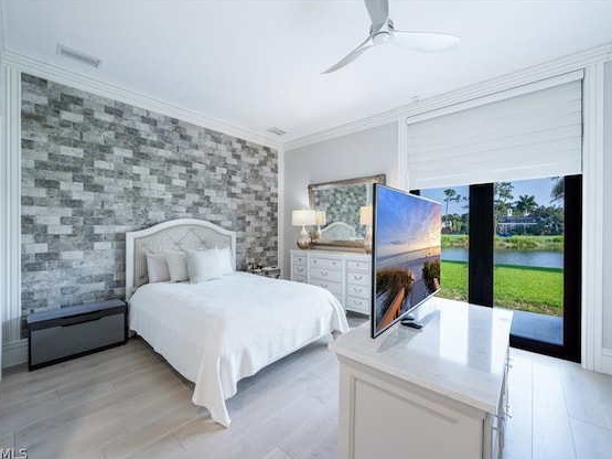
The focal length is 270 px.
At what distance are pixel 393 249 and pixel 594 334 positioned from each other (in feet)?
8.36

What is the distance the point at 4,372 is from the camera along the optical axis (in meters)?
2.24

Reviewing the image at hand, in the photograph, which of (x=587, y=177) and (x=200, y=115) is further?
(x=200, y=115)

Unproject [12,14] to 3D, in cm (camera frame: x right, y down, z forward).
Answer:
(-217, -158, 195)

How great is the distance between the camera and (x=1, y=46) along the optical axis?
7.12ft

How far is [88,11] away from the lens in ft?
6.30

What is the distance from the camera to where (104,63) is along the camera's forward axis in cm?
254

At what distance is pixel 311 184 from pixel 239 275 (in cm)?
192

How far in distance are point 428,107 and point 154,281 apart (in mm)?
3761

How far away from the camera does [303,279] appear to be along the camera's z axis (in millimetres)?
4216

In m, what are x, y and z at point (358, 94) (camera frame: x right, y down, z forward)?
(0.61, -1.56, 3.12)

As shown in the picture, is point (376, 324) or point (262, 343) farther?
point (262, 343)

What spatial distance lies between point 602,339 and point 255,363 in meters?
2.92

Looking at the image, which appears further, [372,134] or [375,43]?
[372,134]

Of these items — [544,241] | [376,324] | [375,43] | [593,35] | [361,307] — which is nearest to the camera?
[376,324]

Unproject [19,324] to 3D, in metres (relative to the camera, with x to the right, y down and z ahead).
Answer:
(-2.60, 0.86, 2.40)

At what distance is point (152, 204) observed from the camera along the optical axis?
3257 millimetres

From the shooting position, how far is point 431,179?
10.8 feet

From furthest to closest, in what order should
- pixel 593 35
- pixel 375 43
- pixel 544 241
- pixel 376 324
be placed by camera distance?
pixel 544 241
pixel 593 35
pixel 375 43
pixel 376 324

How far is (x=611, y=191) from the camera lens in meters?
2.32

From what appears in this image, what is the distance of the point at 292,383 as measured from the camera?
2.16 meters

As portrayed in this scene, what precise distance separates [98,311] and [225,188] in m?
2.18

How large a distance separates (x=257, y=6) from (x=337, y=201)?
2.71m
